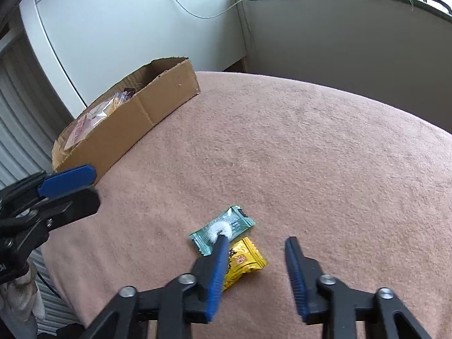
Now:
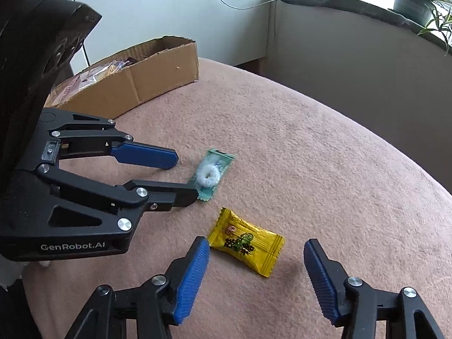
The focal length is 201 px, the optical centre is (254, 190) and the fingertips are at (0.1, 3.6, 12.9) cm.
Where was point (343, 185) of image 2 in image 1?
[358, 147]
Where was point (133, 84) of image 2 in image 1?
[144, 109]
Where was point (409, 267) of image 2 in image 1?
[432, 201]
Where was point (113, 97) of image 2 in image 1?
[127, 125]
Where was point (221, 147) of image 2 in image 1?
[246, 142]
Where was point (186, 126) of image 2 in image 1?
[207, 133]
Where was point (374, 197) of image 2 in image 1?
[385, 151]
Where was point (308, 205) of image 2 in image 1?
[335, 170]
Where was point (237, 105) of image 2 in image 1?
[246, 104]
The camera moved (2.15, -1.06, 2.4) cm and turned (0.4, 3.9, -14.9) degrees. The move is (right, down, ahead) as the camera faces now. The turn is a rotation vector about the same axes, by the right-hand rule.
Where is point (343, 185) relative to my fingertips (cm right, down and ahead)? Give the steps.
Match in image 1: (358, 147)
Lens distortion: too large to triangulate
Estimated depth ~ 16.0 cm
Right of the camera ~ 7.6 cm
Down from the camera ~ -0.4 cm
Offset = (right, down, depth) - fingertips = (7.6, -0.4, 16.0) - (0.1, 3.6, 12.9) = (7.5, -4.0, 3.1) cm
Between the fingers? no
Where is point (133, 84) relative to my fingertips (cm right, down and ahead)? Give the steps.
Match in image 1: (144, 109)
Lens distortion: too large to triangulate
Estimated depth ~ 19.2 cm
Right of the camera ~ -15.2 cm
Down from the camera ~ -13.4 cm
Offset = (right, down, depth) - fingertips = (-15.2, -13.4, 19.2) - (0.1, 3.6, 12.9) = (-15.3, -17.0, 6.3) cm
Between the fingers? no
